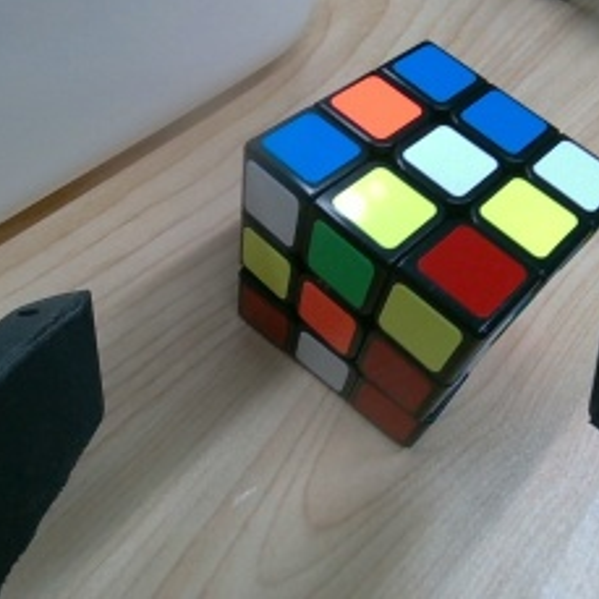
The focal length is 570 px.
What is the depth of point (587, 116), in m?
0.21
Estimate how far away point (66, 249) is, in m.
0.15
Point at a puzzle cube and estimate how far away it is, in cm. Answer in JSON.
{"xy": [425, 200], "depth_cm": 10.2}
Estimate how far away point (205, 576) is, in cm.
11.7
